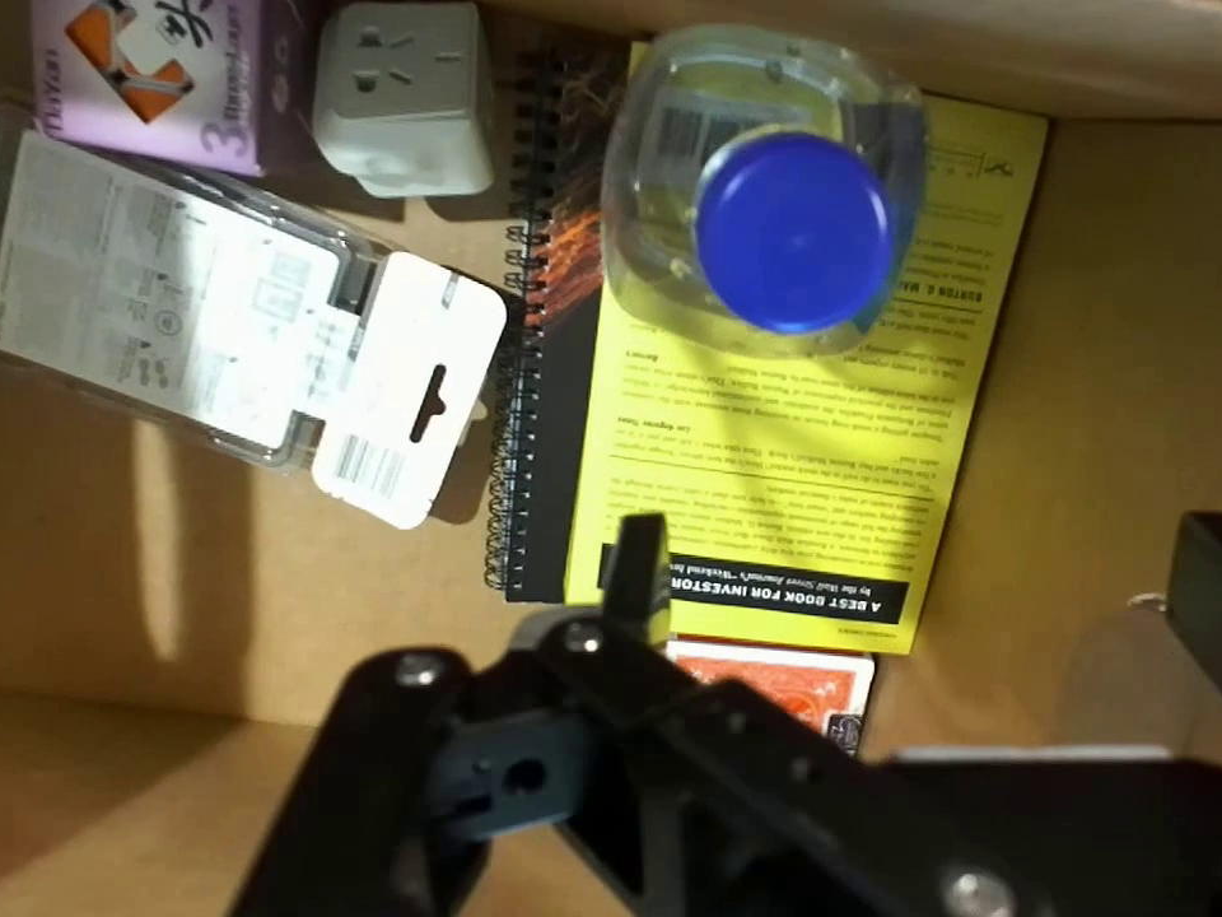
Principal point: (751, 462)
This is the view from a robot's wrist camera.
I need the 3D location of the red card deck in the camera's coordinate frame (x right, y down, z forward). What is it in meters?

[0.015, 0.094, 0.408]

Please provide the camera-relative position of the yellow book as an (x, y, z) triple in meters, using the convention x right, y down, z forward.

[0.008, 0.008, 0.349]

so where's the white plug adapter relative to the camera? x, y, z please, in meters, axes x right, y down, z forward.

[-0.105, -0.110, 0.282]

